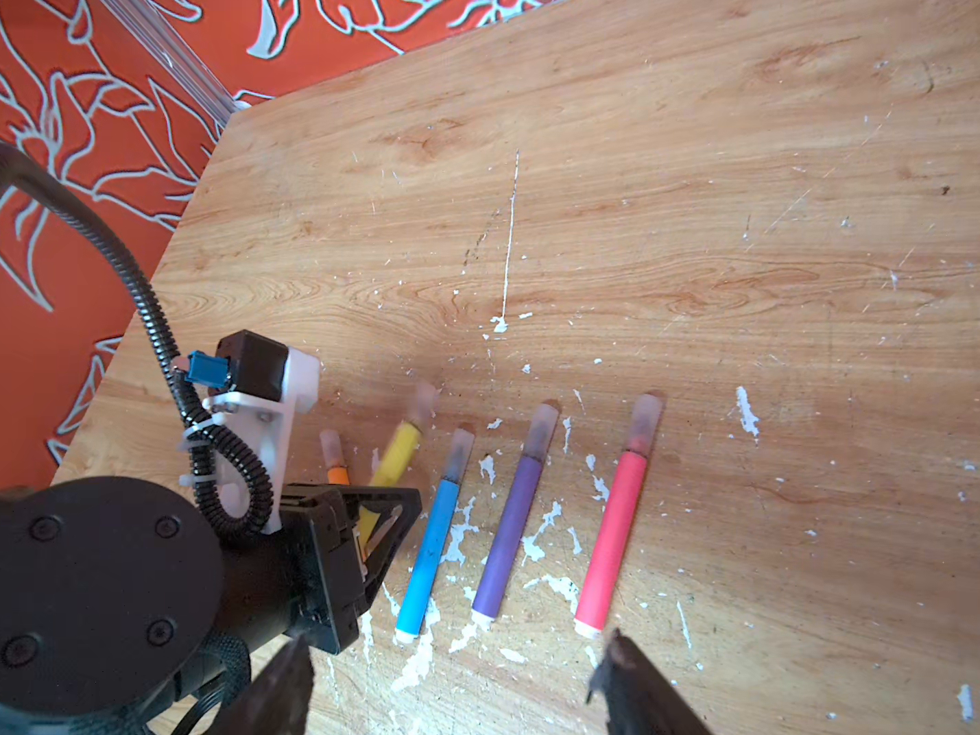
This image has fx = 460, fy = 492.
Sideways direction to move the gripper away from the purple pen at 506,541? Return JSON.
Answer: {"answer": "left"}
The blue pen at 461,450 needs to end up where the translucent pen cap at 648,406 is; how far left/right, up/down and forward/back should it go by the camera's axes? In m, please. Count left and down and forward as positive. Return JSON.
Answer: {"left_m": -0.113, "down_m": -0.030, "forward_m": -0.051}
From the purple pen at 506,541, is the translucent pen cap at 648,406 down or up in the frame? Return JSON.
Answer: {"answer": "up"}
